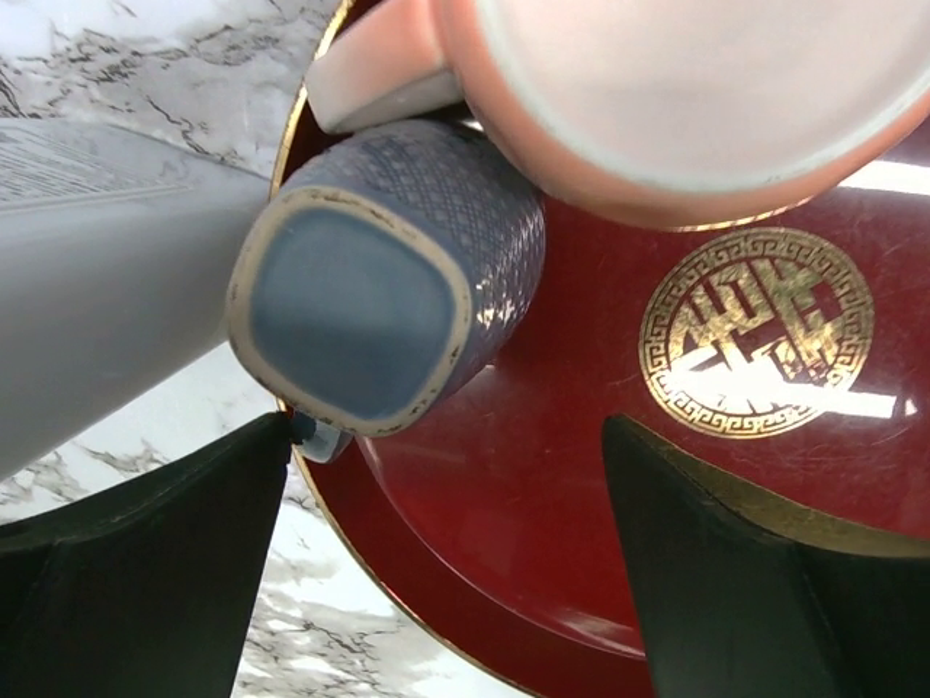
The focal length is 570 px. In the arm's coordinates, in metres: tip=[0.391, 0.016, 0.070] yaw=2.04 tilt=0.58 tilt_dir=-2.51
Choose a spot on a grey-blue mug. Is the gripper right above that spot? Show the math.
Grey-blue mug: at (385, 277)
Where the gripper would land: (466, 366)
Error right in the image ≈ -0.002 m
Error up in the image ≈ 0.047 m
Image right, in the arm's axes = (cos(yaw), sin(yaw)) = (cos(2.04), sin(2.04)) = (-0.452, 0.892)
Image up, in the arm's axes = (-sin(yaw), cos(yaw)) = (-0.892, -0.452)
Move = error right × image right + error up × image up = -0.002 × (-0.452, 0.892) + 0.047 × (-0.892, -0.452) = (-0.041, -0.023) m
Goal = tip + move = (0.391, 0.016) + (-0.041, -0.023) = (0.350, -0.007) m
Distance to move = √((-0.041)² + (-0.023)²) = 0.047 m
Lined up (within 0.02 m)? 0.047 ≥ 0.02, so no
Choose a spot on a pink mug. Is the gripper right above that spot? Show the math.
Pink mug: at (683, 115)
Where the gripper would land: (466, 366)
Error right in the image ≈ 0.043 m
Error up in the image ≈ 0.071 m
Image right, in the arm's axes = (cos(yaw), sin(yaw)) = (cos(2.04), sin(2.04)) = (-0.452, 0.892)
Image up, in the arm's axes = (-sin(yaw), cos(yaw)) = (-0.892, -0.452)
Move = error right × image right + error up × image up = 0.043 × (-0.452, 0.892) + 0.071 × (-0.892, -0.452) = (-0.083, 0.006) m
Goal = tip + move = (0.391, 0.016) + (-0.083, 0.006) = (0.308, 0.022) m
Distance to move = √((-0.083)² + 0.006²) = 0.083 m
Lined up (within 0.02 m)? 0.083 ≥ 0.02, so no
